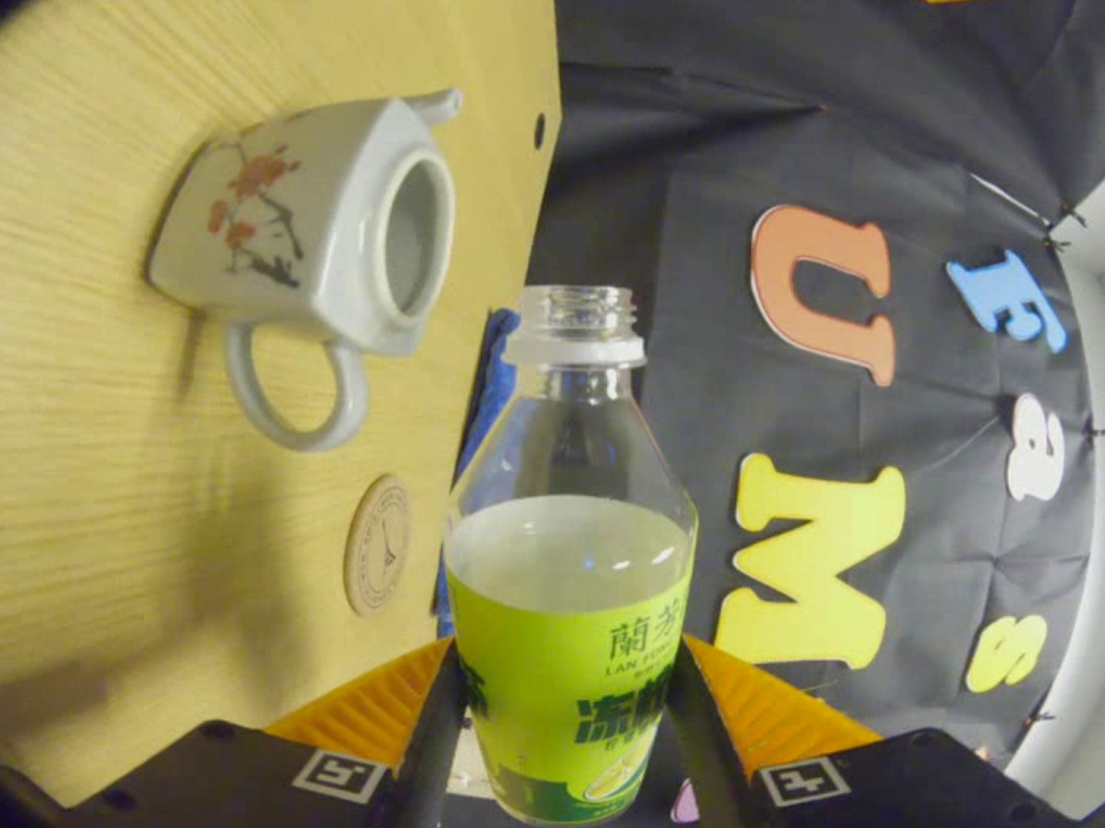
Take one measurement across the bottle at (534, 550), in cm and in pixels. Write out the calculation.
Real span ≈ 5.5 cm
Endpoints: (447, 539), (689, 572)
Span in the image = √((689 - 447)² + (572 - 539)²) = 244 px
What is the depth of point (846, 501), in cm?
66.1
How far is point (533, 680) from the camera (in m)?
0.102
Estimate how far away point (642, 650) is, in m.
0.105
